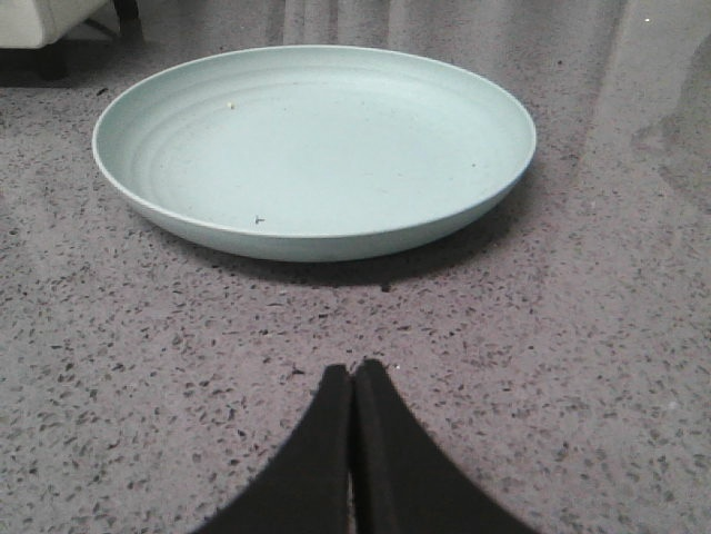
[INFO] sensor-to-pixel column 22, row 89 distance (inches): 13.4
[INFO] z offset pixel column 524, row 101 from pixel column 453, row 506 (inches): 11.2
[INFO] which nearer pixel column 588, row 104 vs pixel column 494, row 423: pixel column 494, row 423
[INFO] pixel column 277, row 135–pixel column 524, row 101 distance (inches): 6.4
